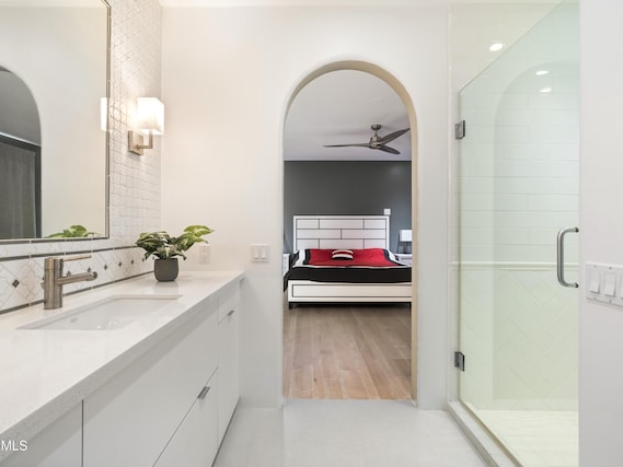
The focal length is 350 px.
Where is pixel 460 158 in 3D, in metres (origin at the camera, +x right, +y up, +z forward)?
(0.95, 0.48, 2.27)

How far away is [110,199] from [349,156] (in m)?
5.50

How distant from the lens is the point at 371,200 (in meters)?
6.97

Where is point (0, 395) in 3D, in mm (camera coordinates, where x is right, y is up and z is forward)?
(-497, -259, 540)

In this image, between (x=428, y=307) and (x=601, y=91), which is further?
(x=428, y=307)

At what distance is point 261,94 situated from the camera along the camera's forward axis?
7.41 feet

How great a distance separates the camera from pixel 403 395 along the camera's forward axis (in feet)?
8.07

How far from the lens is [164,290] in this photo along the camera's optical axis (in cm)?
154

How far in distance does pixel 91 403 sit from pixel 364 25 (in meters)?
2.46

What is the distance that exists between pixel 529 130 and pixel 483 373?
1.40 m

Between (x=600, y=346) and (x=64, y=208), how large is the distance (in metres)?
1.89

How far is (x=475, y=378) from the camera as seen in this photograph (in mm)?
2159

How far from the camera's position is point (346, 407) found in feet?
7.43

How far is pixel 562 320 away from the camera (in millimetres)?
1771

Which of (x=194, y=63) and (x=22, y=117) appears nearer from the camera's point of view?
(x=22, y=117)

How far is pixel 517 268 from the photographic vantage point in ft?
6.45

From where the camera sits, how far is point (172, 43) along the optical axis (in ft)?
7.40

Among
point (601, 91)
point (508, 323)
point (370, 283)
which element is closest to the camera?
point (601, 91)

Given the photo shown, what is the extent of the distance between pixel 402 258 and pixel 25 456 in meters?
6.42

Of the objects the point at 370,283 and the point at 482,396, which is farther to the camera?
the point at 370,283

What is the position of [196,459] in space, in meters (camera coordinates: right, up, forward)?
(-0.43, -0.85, 1.30)

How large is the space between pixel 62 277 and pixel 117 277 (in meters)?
0.58

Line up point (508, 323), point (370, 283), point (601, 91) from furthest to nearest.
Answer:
point (370, 283)
point (508, 323)
point (601, 91)
